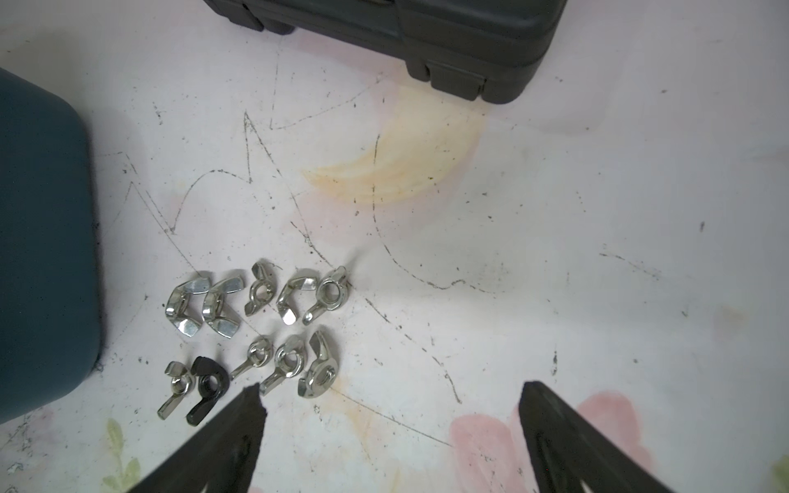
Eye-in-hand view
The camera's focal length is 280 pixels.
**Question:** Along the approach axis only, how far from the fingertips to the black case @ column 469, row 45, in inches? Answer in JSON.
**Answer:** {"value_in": 3.5}

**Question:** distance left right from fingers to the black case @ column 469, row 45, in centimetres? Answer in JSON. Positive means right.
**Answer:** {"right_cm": 3.5}

